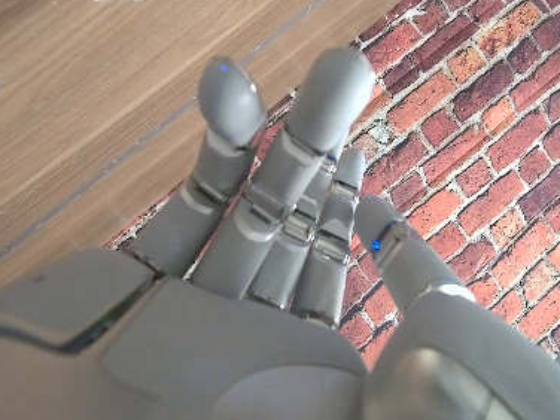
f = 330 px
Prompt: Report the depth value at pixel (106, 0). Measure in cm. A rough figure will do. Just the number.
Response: 23

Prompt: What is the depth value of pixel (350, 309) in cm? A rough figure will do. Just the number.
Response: 70

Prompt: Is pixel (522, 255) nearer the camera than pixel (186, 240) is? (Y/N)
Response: N

